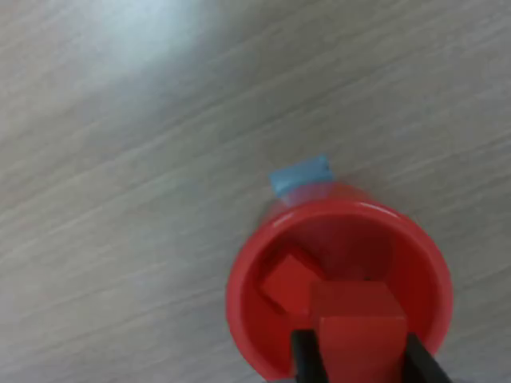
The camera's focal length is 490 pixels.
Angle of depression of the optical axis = 76°
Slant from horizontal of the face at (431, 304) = 81°
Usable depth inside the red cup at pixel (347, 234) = 0.070 m
